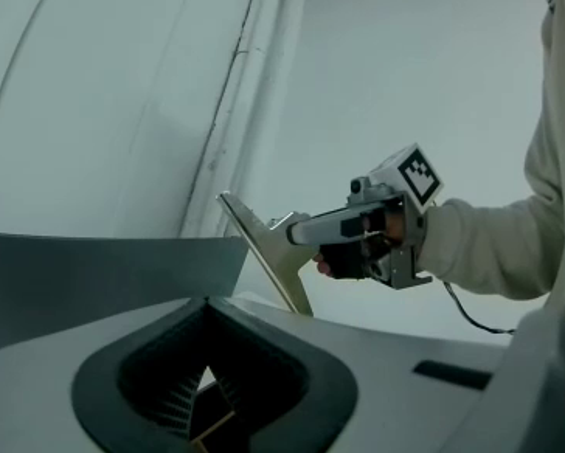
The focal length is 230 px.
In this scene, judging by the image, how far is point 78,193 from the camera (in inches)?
12.49

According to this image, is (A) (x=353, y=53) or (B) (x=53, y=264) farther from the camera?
(A) (x=353, y=53)

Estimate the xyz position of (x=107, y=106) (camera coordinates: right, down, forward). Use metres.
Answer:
(-0.311, -0.221, 0.312)

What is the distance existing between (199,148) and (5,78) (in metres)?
0.492

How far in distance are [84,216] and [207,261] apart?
328mm

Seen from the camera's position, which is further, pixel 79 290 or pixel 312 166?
pixel 312 166

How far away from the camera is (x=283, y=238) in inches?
10.48

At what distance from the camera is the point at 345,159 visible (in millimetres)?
982

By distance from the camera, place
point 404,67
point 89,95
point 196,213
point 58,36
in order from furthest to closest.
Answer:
point 404,67 > point 196,213 > point 89,95 > point 58,36

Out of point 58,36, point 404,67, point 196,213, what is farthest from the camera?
point 404,67

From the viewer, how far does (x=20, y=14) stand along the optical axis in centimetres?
10.6

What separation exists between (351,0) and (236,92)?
103.0 cm

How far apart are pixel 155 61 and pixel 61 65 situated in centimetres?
21.2

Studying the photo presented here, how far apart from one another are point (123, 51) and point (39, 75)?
17.2cm

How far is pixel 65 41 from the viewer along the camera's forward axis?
0.623ft

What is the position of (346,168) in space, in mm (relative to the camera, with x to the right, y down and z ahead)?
(271, -232, 981)

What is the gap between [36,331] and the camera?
21.8 cm

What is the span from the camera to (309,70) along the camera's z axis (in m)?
0.988

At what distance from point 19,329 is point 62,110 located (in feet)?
1.179

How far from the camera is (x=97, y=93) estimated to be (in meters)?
0.282

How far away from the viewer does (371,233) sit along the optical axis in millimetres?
268

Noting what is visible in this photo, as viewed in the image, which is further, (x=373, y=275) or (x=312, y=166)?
(x=312, y=166)

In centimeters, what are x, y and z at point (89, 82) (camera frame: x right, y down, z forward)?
(-31.7, -24.5, 26.0)
